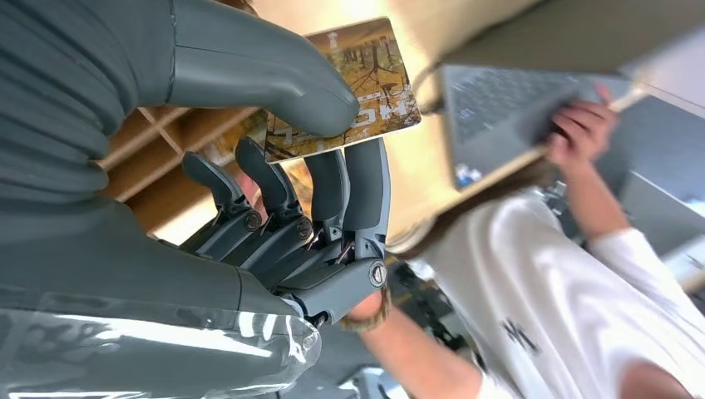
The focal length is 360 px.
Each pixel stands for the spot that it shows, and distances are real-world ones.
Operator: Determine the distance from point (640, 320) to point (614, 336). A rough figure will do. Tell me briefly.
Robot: Best guess: 0.05 meters.
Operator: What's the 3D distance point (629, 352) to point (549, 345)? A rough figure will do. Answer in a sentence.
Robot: That's roughly 0.11 meters.
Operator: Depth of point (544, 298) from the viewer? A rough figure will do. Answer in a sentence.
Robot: Its depth is about 0.61 meters.
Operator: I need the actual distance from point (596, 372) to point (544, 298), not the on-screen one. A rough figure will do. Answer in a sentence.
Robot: That's roughly 0.13 meters.
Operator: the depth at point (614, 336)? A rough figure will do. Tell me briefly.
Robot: Roughly 0.56 meters from the viewpoint.
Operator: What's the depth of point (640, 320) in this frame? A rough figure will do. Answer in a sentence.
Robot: That's 0.56 meters.
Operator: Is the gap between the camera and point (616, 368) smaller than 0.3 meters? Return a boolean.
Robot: False
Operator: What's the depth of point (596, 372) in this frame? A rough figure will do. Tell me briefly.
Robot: About 0.55 meters.
